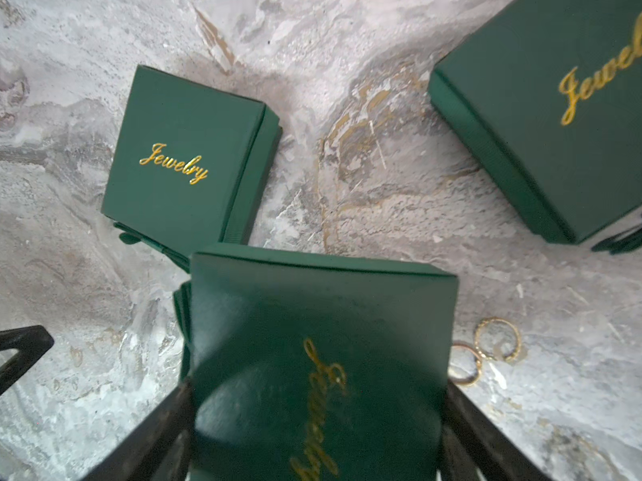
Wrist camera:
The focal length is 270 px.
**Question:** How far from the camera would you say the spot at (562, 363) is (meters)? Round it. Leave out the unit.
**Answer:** 0.13

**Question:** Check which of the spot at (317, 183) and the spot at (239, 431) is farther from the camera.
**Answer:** spot at (317, 183)

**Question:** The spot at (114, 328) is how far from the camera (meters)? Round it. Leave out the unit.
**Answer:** 0.20

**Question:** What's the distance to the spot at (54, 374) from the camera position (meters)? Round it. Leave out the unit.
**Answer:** 0.22

